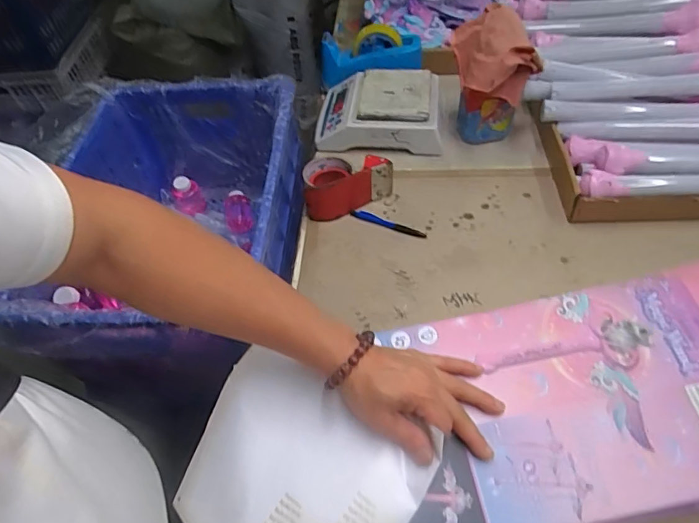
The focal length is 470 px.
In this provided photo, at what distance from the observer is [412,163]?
87.0 centimetres

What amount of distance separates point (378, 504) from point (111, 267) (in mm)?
278

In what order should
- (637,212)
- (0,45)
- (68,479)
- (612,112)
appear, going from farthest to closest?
1. (0,45)
2. (612,112)
3. (637,212)
4. (68,479)

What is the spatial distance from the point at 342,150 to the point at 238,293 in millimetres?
560

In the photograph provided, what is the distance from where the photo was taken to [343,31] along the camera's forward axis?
116.8 cm

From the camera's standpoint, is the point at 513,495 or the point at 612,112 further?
the point at 612,112

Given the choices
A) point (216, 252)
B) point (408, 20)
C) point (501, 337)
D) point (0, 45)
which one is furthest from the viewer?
point (0, 45)

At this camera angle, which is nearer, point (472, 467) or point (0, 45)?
point (472, 467)

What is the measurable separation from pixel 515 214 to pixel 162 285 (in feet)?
1.899

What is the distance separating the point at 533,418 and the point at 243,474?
264 mm

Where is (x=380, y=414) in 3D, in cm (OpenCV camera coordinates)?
(2.6, 12.8, 39.2)

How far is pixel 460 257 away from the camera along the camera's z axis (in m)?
0.712

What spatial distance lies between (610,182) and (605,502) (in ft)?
1.562

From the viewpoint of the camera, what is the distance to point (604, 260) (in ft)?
2.187

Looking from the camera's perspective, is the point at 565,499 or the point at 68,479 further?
the point at 565,499

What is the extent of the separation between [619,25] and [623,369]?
78.8 centimetres

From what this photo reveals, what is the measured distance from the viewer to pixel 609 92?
79.3 centimetres

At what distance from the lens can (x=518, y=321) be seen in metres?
0.479

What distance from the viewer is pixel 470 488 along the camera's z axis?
1.297 ft

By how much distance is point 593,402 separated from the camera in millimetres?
428

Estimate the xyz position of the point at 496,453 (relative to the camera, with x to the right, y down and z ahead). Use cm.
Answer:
(12.9, 16.8, 40.8)

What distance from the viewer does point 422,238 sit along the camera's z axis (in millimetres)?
739

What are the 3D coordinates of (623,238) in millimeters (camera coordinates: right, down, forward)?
(410, -34, 696)
